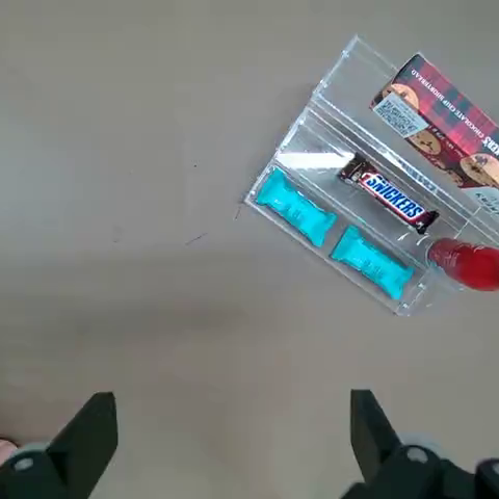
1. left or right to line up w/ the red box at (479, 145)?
Right
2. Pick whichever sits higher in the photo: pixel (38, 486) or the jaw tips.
The jaw tips
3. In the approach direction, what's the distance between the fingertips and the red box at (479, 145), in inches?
About 9.7 in
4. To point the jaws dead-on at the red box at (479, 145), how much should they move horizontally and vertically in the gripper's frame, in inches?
8.7 in right; 5.1 in up
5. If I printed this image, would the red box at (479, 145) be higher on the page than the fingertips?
Yes
